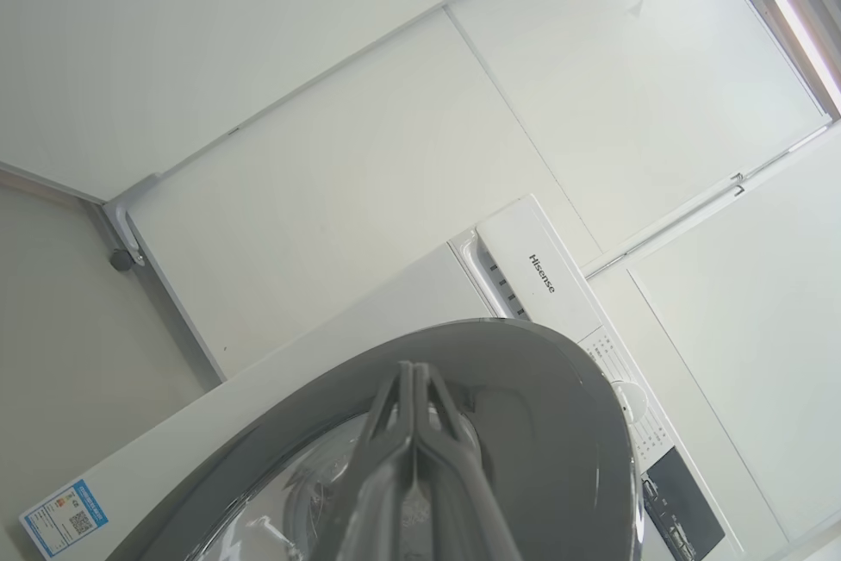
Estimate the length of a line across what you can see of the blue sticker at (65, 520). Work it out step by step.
True size ≈ 6.1 cm
Edges: (51, 497), (79, 541)
Size in the image = √((79 − 51)² + (541 − 497)²) = 52 px
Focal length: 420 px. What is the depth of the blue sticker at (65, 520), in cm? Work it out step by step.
Depth = focal length × true size ÷ size in the image = 420 × 6.1 ÷ 52 = 49.3 cm
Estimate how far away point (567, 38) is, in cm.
90.5
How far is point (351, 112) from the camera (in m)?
0.957
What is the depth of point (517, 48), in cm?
91.6
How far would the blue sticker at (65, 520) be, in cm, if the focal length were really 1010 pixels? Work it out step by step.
Depth = focal length × true size ÷ size in the image = 1010 × 6.1 ÷ 52 = 118.5 cm
